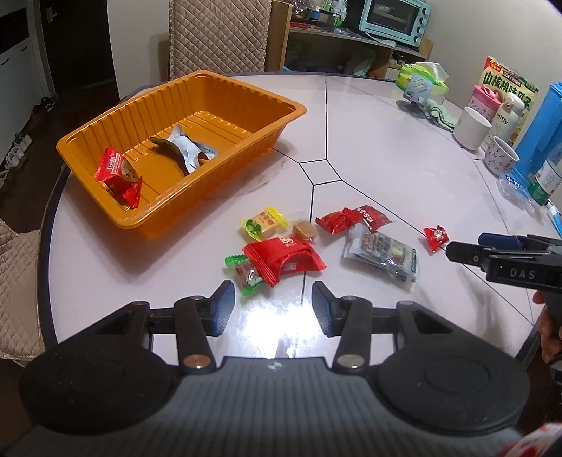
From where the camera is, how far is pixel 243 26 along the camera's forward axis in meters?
0.89

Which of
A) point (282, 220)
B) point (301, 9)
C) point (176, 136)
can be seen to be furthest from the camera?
point (301, 9)

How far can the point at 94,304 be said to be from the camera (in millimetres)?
201

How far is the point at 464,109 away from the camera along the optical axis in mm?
455

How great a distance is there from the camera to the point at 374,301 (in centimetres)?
24.2

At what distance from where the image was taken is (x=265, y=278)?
0.23 meters

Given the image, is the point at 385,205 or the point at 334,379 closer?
the point at 334,379

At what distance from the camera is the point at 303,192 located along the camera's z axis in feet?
1.06

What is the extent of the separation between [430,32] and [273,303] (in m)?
1.64

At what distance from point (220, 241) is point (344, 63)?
1503 mm

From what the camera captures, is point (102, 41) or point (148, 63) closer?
point (148, 63)

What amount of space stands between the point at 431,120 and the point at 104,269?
2.429 feet

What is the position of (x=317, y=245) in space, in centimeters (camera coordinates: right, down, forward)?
(4.6, 2.5, 27.6)

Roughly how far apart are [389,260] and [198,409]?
0.796 feet

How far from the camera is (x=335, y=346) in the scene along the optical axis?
8.30 inches

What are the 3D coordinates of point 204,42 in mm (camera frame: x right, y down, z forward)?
(-296, -763, 892)

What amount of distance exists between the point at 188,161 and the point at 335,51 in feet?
4.77

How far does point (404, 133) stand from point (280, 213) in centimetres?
36.0

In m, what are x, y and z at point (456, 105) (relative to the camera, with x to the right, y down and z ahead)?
(0.674, -0.433, 0.727)

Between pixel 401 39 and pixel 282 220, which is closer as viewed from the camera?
pixel 282 220

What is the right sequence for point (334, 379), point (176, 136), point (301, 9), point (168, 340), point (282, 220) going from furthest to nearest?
point (301, 9), point (176, 136), point (282, 220), point (168, 340), point (334, 379)

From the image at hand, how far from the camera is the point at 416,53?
3.552 feet

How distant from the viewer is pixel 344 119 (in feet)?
1.52
